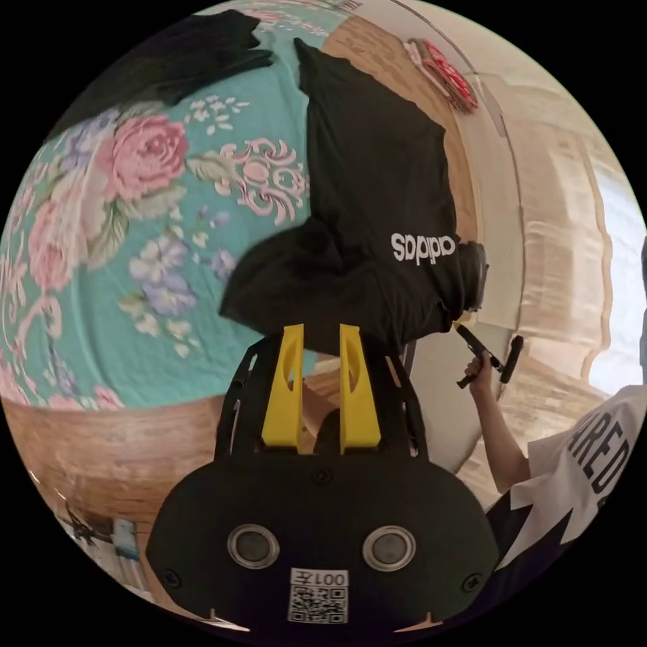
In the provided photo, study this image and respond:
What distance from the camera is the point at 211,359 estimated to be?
0.231 m

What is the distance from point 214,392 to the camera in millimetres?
242

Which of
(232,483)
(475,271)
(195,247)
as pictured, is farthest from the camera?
(475,271)

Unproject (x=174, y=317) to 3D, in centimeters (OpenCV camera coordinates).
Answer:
(-19.5, -1.6, 19.6)

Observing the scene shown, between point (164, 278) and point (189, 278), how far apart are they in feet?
0.110

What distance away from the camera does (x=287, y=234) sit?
0.264m

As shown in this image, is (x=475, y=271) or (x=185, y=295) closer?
(x=185, y=295)

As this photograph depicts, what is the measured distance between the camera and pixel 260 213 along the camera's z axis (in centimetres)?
23.4

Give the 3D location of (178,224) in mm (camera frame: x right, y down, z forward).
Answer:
(-192, -135, 177)

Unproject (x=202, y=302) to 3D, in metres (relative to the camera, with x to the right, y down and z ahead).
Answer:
(-0.161, -0.035, 0.213)

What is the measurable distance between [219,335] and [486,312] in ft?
4.594

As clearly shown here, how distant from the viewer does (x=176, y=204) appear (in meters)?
0.167

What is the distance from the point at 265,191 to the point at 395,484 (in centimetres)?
33.4

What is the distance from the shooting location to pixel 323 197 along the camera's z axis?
27.3 centimetres

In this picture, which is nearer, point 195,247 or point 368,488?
point 368,488

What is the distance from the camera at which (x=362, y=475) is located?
4.6 cm

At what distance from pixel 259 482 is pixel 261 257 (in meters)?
0.256

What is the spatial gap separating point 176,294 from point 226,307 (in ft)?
0.231

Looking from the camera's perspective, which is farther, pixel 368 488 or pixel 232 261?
pixel 232 261

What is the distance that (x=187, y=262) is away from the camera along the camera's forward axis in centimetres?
19.4

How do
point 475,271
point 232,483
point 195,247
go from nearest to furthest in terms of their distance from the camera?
1. point 232,483
2. point 195,247
3. point 475,271

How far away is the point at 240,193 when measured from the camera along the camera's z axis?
0.211 meters

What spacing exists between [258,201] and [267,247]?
0.072 meters
